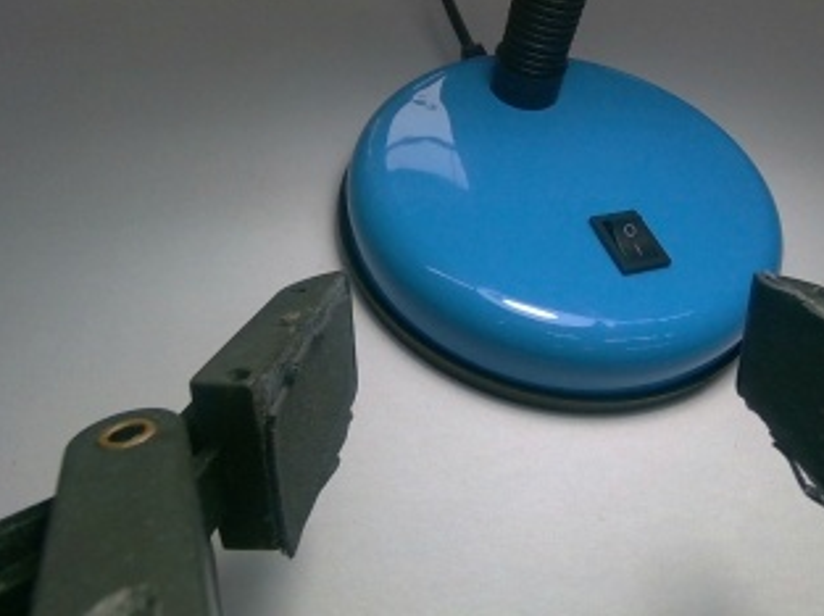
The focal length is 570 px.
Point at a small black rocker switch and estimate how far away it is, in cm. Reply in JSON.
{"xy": [630, 243], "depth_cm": 15.7}
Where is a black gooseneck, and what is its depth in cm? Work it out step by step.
Location: (538, 30)
Opposite edges: (507, 32), (567, 50)
Size in pixels = √((567 − 507)² + (50 − 32)²) = 63 px
Real size ≈ 2.0 cm
Distance from the camera = focal length × real size ÷ size in pixels = 570 × 2.0 ÷ 63 = 18.1 cm
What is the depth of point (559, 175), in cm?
17.3
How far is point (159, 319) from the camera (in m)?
0.152
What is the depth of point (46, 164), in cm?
18.2
